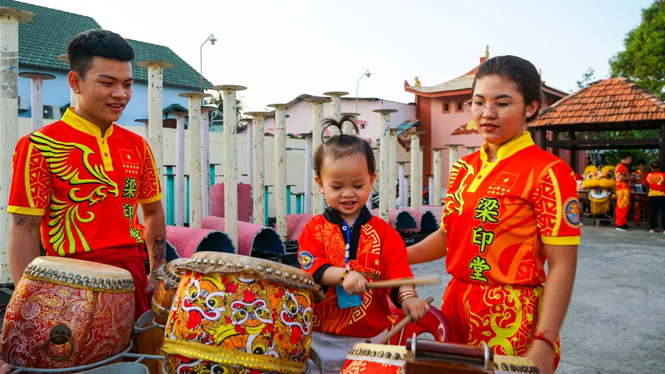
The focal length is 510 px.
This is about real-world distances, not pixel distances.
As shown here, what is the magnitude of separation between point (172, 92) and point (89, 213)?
18668 millimetres

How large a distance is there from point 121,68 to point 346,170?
108 cm

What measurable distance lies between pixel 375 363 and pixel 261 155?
4690mm

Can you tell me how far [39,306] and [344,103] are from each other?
18866mm

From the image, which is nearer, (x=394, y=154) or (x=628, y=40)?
(x=394, y=154)

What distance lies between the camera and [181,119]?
5930 millimetres

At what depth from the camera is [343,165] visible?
71.1 inches

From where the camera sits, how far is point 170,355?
1.44 metres

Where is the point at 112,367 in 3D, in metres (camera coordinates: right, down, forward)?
(-0.72, 0.58, 1.66)

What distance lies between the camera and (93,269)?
5.40 ft

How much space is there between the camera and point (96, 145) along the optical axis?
6.97ft

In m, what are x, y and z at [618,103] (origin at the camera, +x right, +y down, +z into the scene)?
(6.72, -1.96, 12.02)

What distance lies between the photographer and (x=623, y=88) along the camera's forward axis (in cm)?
1225

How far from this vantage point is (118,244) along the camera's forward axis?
2.11m

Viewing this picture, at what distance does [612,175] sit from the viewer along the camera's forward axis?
11891 millimetres

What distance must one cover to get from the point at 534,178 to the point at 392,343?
2.38 ft

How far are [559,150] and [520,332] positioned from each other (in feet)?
66.8

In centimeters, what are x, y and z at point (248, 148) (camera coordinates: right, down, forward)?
(-119, -54, 721)

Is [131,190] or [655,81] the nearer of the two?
[131,190]

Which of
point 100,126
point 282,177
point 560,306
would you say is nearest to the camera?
point 560,306

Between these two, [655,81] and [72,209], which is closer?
[72,209]

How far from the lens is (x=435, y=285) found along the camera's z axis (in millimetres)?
5625

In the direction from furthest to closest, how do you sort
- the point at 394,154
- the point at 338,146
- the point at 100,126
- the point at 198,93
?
the point at 394,154
the point at 198,93
the point at 100,126
the point at 338,146
